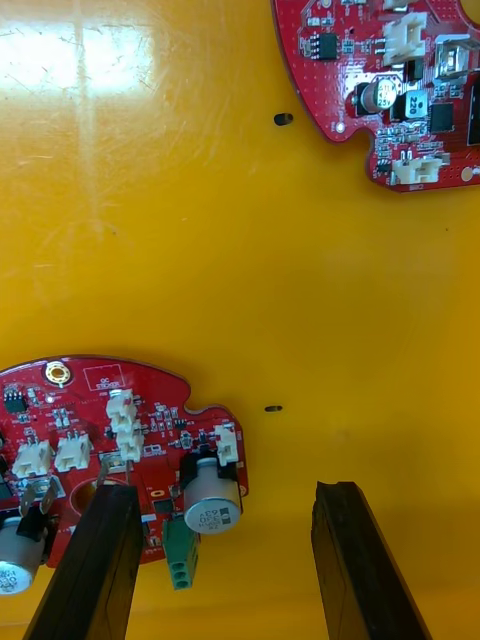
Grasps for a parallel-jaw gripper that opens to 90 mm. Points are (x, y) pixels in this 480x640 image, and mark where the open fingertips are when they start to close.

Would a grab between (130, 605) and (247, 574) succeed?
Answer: No

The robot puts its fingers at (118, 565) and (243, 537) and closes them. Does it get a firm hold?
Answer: Yes

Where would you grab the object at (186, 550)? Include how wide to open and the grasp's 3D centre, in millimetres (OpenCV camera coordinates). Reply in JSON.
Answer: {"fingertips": [[134, 560], [227, 540]], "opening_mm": 31, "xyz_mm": [-16, 81, 131]}

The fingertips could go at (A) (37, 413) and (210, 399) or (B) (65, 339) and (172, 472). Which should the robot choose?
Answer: A

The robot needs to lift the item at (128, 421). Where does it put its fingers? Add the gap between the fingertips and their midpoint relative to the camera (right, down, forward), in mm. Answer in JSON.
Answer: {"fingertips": [[63, 418], [187, 422]], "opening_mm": 33, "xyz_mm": [-29, 31, 109]}

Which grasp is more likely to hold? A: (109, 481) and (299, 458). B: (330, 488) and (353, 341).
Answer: A

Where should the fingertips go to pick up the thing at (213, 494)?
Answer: [[159, 472], [253, 481]]

